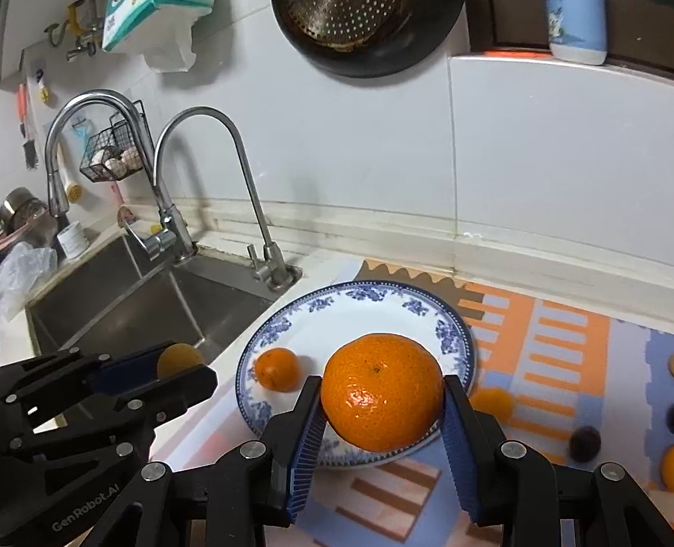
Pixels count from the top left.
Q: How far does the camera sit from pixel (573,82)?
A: 8.6 in
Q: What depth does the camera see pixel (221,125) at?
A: 20.2 in
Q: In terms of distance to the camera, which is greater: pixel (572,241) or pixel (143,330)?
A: Pixel (143,330)
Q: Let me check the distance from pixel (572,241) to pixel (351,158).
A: 10.8 in
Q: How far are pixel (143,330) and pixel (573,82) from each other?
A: 24.2 in
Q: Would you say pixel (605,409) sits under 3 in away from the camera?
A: No
